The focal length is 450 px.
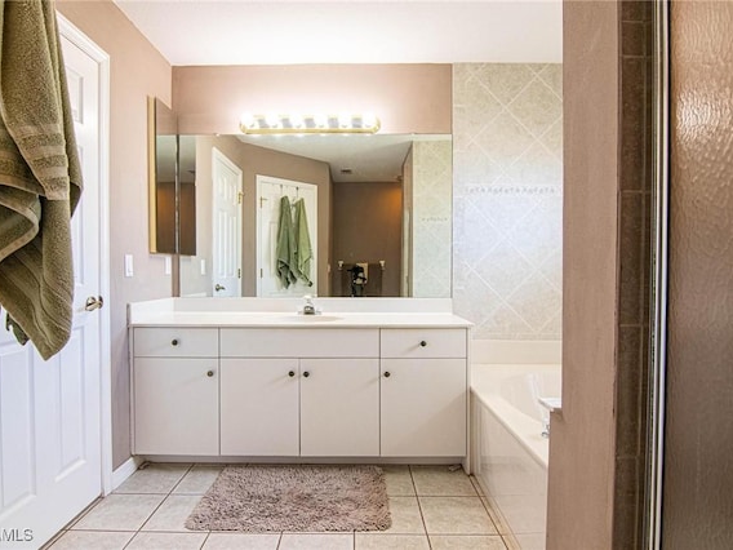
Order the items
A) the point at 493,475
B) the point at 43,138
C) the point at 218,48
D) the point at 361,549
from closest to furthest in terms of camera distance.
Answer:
the point at 43,138 < the point at 361,549 < the point at 493,475 < the point at 218,48

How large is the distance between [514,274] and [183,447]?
211 centimetres

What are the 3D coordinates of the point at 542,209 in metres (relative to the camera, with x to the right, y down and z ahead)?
(1.08, -0.40, 2.81)

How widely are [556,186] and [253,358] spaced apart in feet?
6.72

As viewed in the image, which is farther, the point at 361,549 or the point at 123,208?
the point at 123,208

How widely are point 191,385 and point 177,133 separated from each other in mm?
1532

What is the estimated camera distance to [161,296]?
263 centimetres

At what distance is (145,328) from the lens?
2.31m

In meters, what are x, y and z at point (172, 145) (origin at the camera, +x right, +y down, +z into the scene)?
(-1.16, -0.78, 2.69)

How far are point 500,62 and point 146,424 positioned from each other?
2851 mm

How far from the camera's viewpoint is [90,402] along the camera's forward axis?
6.50ft

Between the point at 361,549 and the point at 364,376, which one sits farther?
the point at 364,376

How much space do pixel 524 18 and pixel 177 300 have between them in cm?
249

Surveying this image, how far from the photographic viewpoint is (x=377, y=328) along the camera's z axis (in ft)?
7.70

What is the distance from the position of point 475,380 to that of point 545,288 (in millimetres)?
773

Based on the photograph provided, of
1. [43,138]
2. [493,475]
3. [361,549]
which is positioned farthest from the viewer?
[493,475]

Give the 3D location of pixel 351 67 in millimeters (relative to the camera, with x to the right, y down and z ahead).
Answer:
(-92, -1267, 2776)

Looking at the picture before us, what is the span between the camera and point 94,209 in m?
1.96

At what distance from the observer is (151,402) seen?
7.59ft

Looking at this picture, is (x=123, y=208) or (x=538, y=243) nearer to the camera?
(x=123, y=208)

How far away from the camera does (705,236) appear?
0.55m

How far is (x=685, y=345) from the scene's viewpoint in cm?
58

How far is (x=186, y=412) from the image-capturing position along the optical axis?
2.32 meters
